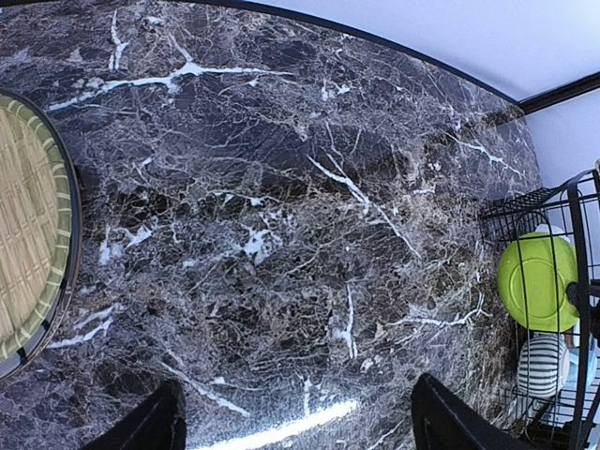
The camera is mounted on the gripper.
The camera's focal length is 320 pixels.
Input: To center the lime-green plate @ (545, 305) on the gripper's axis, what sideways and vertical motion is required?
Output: Right: 33.0 centimeters and down: 14.0 centimeters.
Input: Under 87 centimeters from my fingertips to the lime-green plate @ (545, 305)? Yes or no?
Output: Yes.
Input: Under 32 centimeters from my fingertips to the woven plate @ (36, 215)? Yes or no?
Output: Yes.
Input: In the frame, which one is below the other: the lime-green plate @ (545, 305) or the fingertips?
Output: The fingertips.
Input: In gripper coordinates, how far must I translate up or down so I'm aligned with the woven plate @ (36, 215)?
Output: Up: 3.2 centimeters.
